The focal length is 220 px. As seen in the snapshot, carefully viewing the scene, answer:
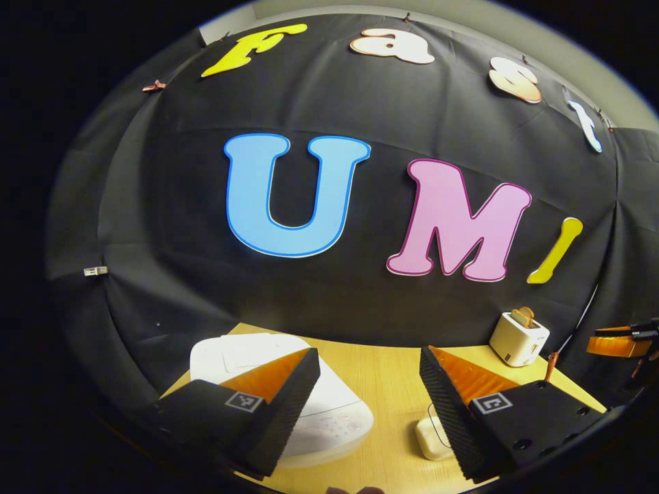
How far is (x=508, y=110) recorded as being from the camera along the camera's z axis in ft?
1.062

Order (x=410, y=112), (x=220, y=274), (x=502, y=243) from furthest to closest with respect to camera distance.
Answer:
1. (x=220, y=274)
2. (x=502, y=243)
3. (x=410, y=112)

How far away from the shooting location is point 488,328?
571mm

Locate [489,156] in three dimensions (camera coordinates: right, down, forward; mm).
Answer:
(367, -254, 379)

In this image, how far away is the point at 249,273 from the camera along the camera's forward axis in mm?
563

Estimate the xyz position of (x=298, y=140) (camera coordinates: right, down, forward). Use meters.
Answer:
(-0.077, -0.262, 0.429)

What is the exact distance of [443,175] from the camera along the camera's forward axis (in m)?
0.411

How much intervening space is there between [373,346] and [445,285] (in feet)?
1.144

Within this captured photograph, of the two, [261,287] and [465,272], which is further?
[261,287]

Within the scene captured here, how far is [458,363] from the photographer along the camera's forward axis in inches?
3.76

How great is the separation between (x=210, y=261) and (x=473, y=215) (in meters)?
0.705

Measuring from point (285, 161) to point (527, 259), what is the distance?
71.0 cm

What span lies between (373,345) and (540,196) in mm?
735

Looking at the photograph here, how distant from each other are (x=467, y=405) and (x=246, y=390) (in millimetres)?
102

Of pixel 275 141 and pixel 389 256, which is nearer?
pixel 275 141

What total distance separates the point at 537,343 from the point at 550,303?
23.9cm

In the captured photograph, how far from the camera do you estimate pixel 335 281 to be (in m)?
0.550

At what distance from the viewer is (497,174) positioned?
38.8cm

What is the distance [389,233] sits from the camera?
0.483 meters

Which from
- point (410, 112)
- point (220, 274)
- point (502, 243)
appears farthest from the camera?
point (220, 274)

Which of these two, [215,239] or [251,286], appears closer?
[215,239]

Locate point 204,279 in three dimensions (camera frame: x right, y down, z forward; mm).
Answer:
(-388, 108, 591)

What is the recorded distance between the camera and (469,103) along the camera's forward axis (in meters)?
0.348
